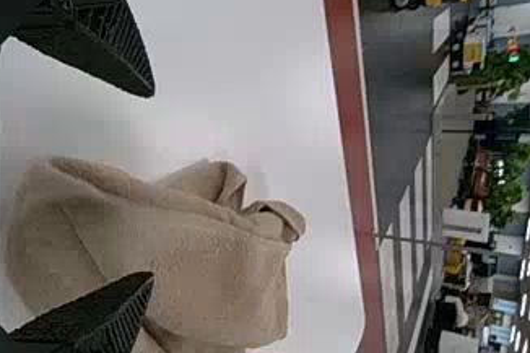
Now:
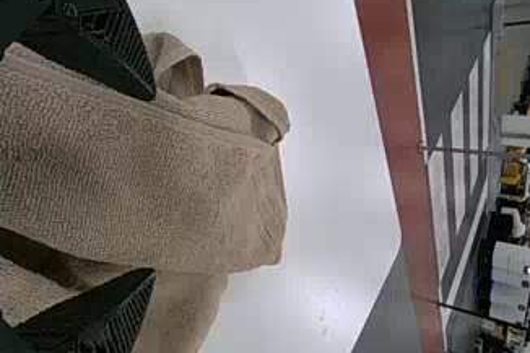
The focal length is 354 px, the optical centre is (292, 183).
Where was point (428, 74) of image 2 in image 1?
[380, 168]
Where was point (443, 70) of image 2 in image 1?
[392, 166]
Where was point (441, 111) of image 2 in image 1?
[391, 202]
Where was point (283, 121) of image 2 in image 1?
[302, 228]
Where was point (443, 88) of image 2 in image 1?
[392, 181]
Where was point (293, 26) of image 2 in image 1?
[300, 151]
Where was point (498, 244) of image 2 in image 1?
[443, 334]
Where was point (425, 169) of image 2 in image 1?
[376, 255]
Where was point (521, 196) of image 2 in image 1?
[462, 285]
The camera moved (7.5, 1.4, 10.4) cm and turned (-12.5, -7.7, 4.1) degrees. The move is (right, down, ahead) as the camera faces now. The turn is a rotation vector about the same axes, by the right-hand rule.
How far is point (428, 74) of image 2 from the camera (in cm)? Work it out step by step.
In image 1: (380, 168)
Lens distortion: small
Corrected for the turn = (380, 168) rotated by (12.5, 7.7, -4.1) degrees = (433, 77)
Parallax in x = 433 − 428 = 5 px, too small to triangulate
Depth ≈ 332.7 cm
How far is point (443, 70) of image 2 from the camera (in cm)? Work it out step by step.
In image 1: (392, 166)
Lens distortion: small
Corrected for the turn = (392, 166) rotated by (12.5, 7.7, -4.1) degrees = (446, 74)
Parallax in y = 74 − 70 = 4 px, too small to triangulate
Depth ≈ 370.3 cm
